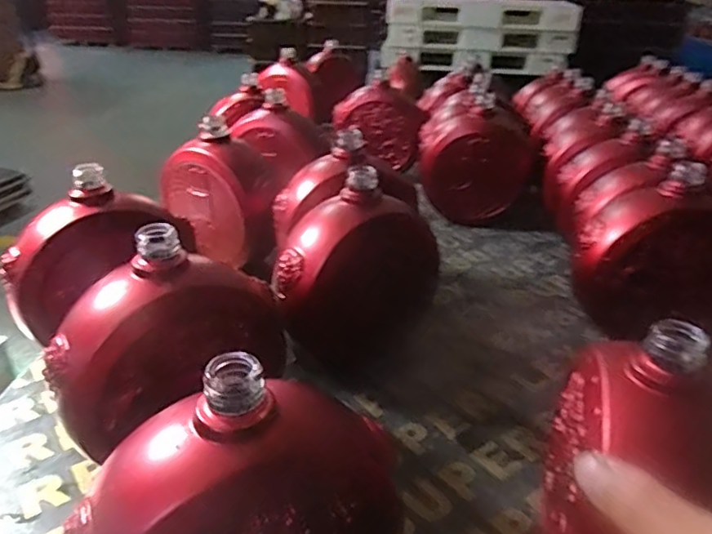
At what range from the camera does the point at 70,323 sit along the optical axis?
1.053 feet

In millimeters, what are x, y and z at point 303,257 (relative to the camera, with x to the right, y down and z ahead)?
(-38, -7, 411)

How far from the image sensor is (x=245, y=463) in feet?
0.699

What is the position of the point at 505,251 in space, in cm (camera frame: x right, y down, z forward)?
(17.8, -1.9, 67.5)

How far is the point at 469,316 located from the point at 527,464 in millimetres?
185

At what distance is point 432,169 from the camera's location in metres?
0.703

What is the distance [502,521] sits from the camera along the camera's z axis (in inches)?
13.69

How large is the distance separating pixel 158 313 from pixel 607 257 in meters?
0.353

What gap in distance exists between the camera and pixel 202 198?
22.56 inches

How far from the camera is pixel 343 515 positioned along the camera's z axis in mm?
231

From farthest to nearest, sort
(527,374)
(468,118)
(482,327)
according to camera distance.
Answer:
1. (468,118)
2. (482,327)
3. (527,374)

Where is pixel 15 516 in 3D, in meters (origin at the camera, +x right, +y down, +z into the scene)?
(-0.206, 0.151, 0.343)

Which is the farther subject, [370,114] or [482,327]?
[370,114]

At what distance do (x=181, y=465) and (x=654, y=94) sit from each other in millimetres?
1050

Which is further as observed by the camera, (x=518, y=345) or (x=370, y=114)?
(x=370, y=114)

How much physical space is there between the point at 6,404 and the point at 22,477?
8.4cm

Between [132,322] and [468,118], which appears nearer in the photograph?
[132,322]

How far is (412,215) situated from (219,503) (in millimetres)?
270

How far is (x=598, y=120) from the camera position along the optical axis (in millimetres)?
664

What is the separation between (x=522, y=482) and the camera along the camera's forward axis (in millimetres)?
373

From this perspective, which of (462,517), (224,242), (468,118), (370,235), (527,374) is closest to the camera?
(462,517)

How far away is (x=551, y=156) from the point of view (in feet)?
2.228
